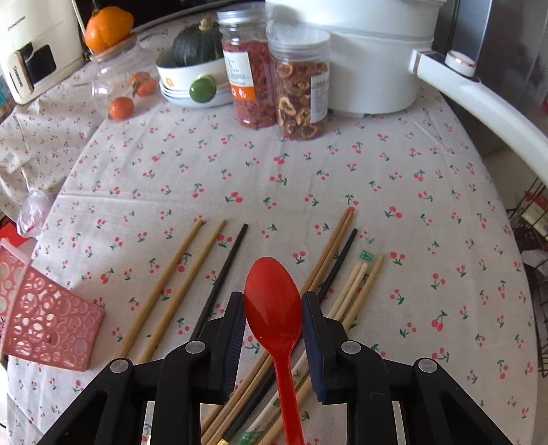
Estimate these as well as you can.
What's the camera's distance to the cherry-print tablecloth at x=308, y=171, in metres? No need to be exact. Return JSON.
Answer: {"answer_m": 0.25}
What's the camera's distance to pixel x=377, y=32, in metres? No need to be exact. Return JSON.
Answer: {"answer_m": 0.18}
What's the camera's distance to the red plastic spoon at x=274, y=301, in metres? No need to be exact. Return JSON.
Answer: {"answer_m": 0.11}
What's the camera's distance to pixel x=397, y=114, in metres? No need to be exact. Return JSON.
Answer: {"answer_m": 0.29}
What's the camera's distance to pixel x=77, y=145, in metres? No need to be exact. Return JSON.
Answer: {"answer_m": 0.45}
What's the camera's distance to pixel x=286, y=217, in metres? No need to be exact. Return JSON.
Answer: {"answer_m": 0.23}
